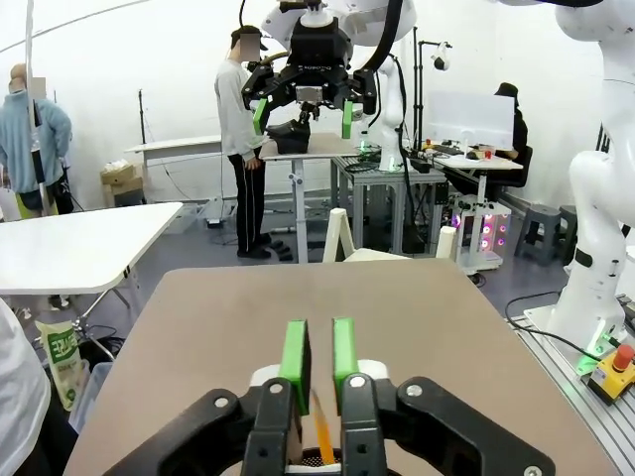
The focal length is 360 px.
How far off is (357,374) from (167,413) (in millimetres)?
355

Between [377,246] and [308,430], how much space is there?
88.00 inches

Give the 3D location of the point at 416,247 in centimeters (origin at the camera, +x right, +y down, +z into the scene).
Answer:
(77.1, 2.4, 281.0)

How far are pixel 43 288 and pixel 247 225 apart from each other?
211.2cm

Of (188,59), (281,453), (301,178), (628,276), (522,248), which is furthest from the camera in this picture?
(188,59)

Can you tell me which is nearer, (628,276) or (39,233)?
(628,276)

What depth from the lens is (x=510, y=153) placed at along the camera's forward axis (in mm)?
2360

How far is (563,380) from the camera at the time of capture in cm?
54.1

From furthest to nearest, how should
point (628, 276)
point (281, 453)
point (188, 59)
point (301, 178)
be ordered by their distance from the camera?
1. point (188, 59)
2. point (301, 178)
3. point (628, 276)
4. point (281, 453)

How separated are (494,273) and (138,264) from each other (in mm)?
2909

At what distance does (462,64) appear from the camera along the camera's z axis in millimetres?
3485

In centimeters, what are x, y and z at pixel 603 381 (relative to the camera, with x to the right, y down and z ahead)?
(51.7, 24.9, 47.4)

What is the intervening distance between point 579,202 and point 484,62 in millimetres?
3799

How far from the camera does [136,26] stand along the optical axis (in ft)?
10.175

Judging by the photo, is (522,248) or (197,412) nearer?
(197,412)

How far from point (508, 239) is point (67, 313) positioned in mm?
3780

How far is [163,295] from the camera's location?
61.5 cm

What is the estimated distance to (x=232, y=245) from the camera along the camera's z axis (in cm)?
311.6

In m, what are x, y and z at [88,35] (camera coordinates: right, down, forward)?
(-2.667, -2.418, 3.036)

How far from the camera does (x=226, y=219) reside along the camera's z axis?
3.669m

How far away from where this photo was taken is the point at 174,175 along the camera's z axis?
3576 millimetres

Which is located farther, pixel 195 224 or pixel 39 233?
pixel 195 224

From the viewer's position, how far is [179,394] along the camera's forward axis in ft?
1.310
